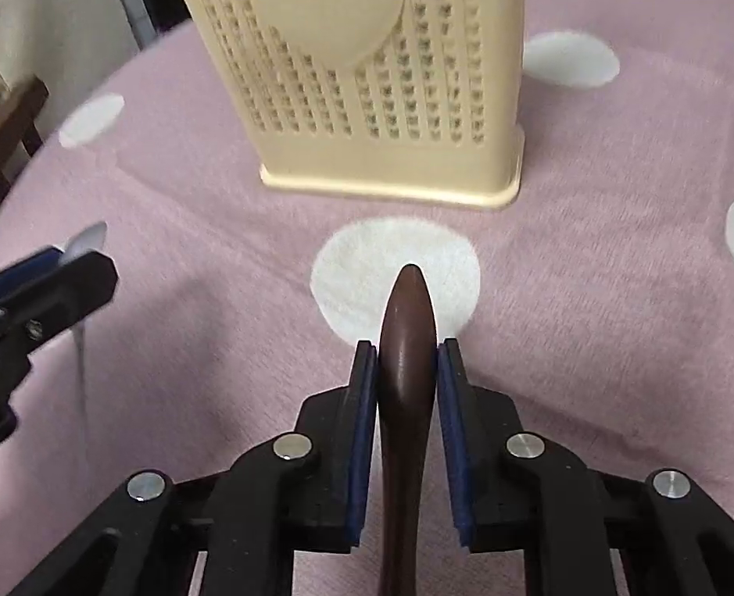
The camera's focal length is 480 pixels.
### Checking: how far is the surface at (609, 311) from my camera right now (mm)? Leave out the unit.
170

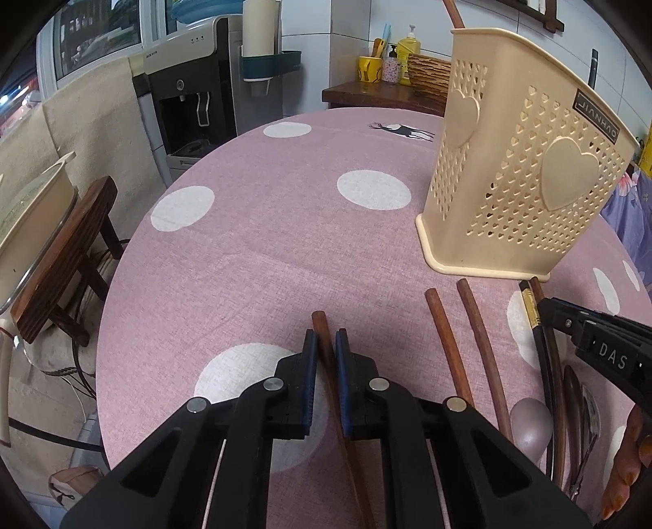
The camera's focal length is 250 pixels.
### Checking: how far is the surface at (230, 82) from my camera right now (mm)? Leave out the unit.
438

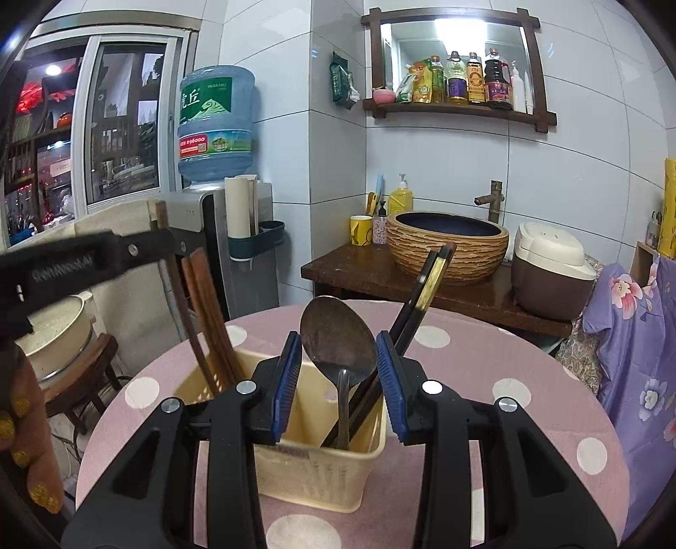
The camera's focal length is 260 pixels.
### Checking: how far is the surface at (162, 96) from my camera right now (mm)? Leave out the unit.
640

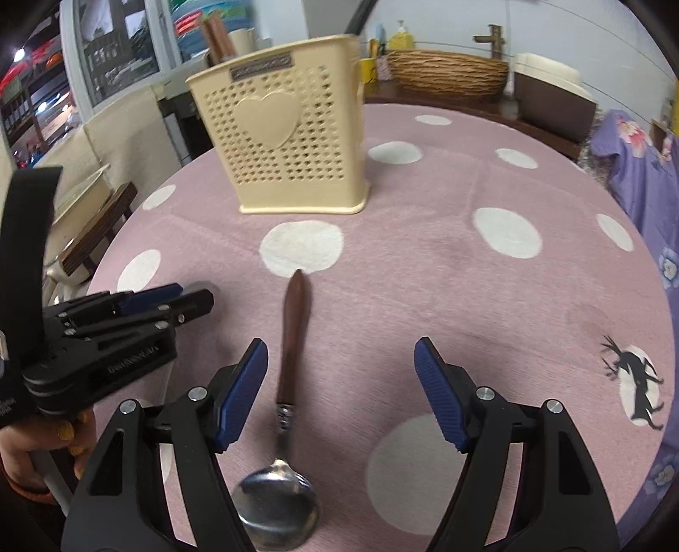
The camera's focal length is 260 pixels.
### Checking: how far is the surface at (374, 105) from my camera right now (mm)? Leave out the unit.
505

